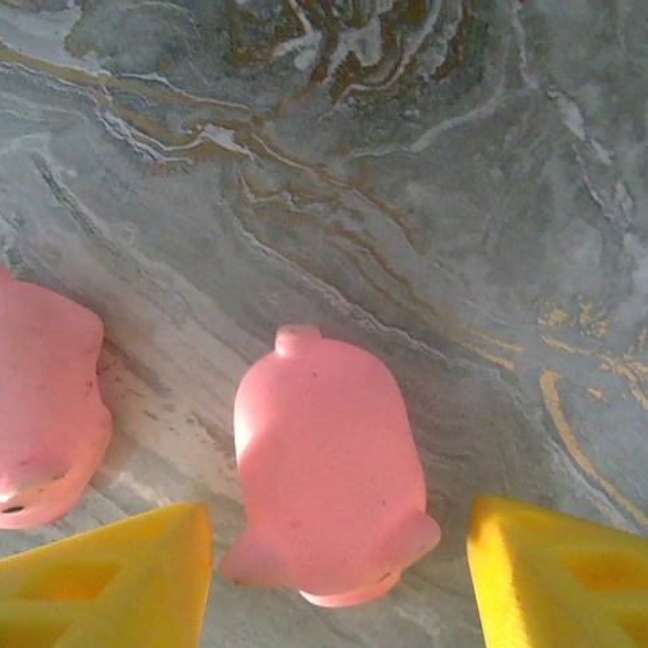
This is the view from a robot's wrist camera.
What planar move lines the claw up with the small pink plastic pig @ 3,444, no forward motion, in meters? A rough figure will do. left 0.05 meters and up 0.02 meters
